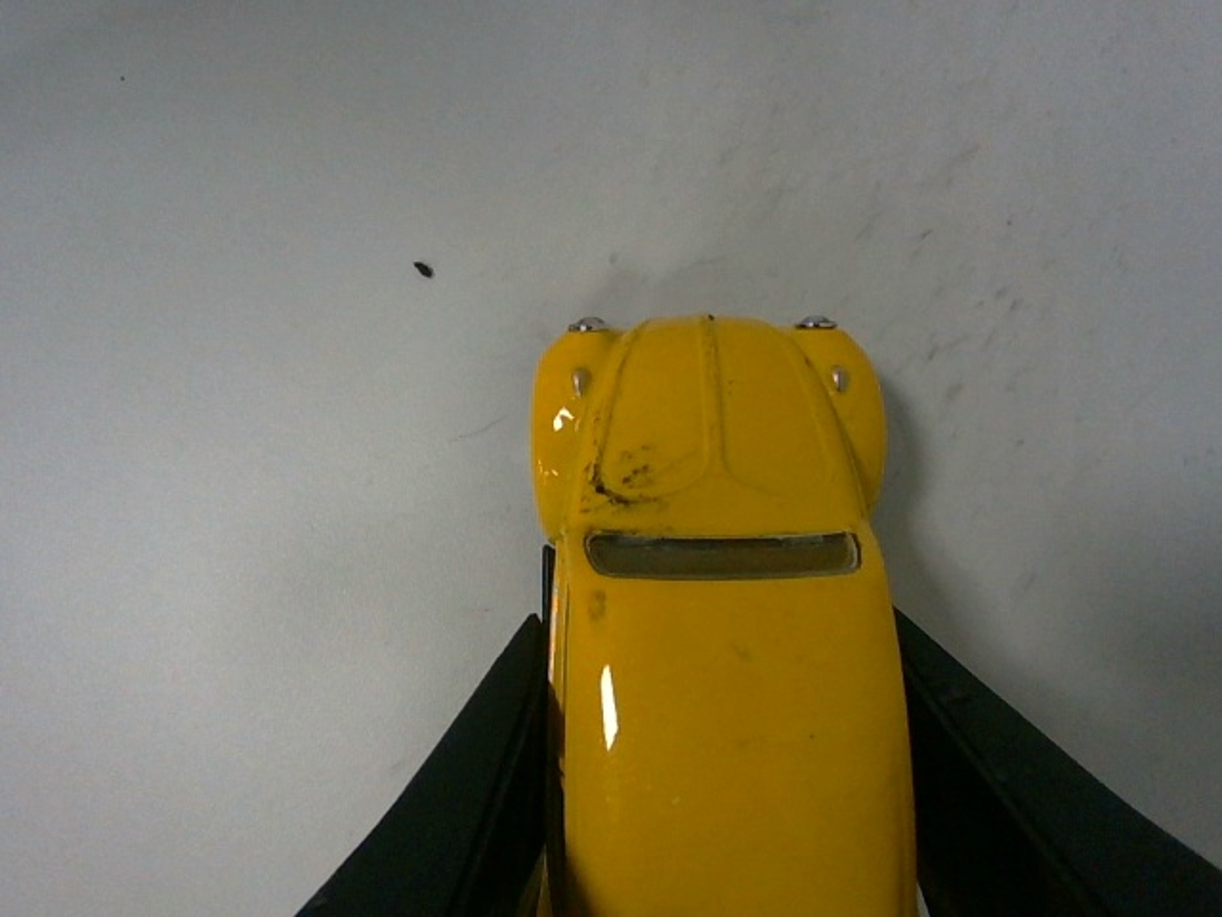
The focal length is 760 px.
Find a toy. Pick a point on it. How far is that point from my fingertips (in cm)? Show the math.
Where the fingertips would meet: at (671, 638), depth ≈ 10.0 cm
Toy: at (715, 574), depth ≈ 8.3 cm
Ahead = object depth − fingertip depth = 8.3 − 10.0 = -1.7 cm
Right of the fingertips ≈ 0.3 cm
Down from the fingertips ≈ -1.1 cm
Straight-line distance = √(ahead² + right² + down²) = √((-1.7)² + 0.3² + (-1.1)²) = 2.0 cm
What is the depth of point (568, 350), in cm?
10.0
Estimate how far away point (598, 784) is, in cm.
7.3
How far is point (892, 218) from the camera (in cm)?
12.7
